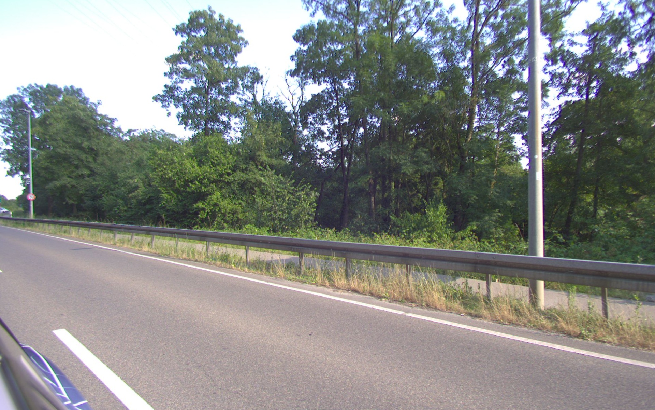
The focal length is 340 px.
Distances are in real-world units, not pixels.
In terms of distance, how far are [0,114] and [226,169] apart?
6180 cm

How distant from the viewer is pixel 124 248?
13283 millimetres

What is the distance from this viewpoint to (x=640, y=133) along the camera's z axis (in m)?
16.1

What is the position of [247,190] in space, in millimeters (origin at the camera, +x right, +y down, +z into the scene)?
(-4098, -695, 18654)

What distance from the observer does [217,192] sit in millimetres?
18559

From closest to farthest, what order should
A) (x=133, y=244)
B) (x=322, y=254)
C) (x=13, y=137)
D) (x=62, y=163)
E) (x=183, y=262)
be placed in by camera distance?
(x=322, y=254) < (x=183, y=262) < (x=133, y=244) < (x=62, y=163) < (x=13, y=137)

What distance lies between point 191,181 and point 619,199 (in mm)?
23102

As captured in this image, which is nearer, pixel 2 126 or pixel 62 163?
pixel 62 163

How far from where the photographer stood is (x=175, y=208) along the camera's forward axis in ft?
64.7

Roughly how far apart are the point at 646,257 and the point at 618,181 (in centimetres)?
1356

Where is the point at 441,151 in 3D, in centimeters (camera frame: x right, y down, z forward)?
(716, -304, 2049)

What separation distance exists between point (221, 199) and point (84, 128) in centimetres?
2610

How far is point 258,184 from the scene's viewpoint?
18817mm

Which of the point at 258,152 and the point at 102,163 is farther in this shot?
the point at 102,163

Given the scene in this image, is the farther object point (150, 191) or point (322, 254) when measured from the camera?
point (150, 191)

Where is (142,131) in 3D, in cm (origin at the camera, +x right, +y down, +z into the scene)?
(-2488, -972, 4691)

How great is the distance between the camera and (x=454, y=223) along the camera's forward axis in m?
13.4

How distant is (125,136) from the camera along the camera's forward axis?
151 feet

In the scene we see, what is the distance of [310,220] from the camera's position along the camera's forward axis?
14780 millimetres

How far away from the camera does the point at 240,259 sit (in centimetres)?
958

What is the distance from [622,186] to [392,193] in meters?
11.5

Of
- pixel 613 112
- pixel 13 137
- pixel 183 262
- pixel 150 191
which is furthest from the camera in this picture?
pixel 13 137

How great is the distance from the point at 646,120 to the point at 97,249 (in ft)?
78.2
